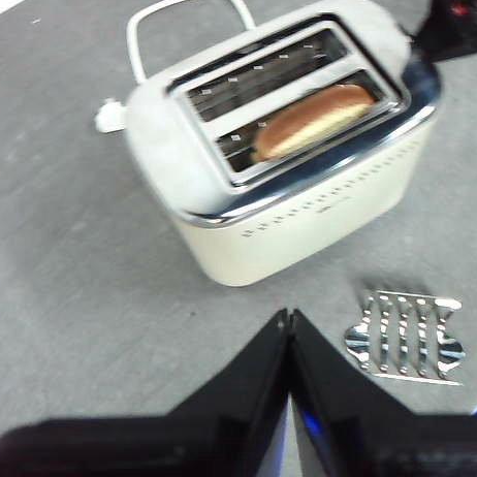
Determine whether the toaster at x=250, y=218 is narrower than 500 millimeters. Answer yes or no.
yes
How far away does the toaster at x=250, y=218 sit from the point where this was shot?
347 millimeters
